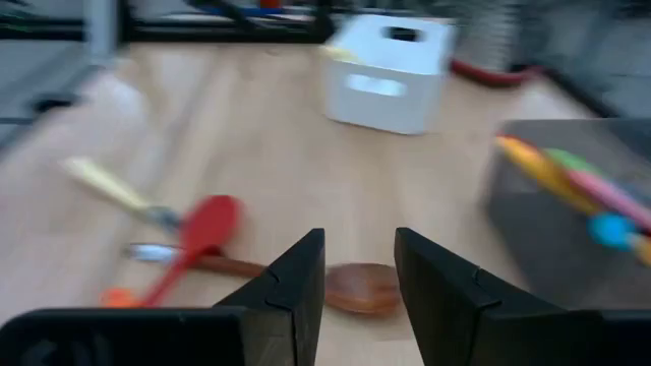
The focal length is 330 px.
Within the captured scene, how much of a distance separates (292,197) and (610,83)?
3.115m

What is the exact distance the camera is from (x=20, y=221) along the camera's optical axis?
0.297m

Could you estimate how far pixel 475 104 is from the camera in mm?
472

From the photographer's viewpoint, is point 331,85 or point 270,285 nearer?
point 270,285

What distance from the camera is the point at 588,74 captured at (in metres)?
2.550

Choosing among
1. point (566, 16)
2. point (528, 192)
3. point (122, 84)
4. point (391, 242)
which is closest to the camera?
point (528, 192)

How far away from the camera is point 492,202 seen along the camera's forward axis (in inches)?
11.49

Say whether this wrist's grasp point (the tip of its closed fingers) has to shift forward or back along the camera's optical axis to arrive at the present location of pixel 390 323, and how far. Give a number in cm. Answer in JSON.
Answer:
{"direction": "forward", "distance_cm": 12.1}

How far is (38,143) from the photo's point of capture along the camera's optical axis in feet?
1.216

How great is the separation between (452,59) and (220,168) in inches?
16.47

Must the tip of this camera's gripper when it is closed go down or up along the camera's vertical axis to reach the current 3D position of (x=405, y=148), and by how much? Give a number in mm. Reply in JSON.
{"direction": "up", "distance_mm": 61}

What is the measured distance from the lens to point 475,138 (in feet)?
1.328

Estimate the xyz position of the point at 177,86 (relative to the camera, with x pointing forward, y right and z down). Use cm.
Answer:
(48.2, -21.9, -14.4)

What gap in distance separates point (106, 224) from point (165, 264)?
83 millimetres

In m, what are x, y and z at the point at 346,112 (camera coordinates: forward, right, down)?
(0.404, 0.024, -0.089)

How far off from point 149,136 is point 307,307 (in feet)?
1.270

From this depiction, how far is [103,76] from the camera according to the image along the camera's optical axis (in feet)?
1.644

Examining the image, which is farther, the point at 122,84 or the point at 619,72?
the point at 619,72

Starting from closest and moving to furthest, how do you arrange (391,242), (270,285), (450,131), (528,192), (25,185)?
(270,285), (528,192), (391,242), (25,185), (450,131)

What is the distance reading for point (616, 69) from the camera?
102.59 inches

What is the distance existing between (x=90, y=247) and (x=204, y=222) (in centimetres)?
10.2

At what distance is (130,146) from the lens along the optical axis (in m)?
0.371

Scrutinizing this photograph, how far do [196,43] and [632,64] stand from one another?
337.6 cm

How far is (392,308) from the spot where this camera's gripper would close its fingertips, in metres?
0.137

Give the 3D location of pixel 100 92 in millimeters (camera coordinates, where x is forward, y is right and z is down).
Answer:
(465, -322, -133)

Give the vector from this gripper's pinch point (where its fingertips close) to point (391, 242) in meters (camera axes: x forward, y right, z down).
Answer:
(0.175, 0.045, 0.031)
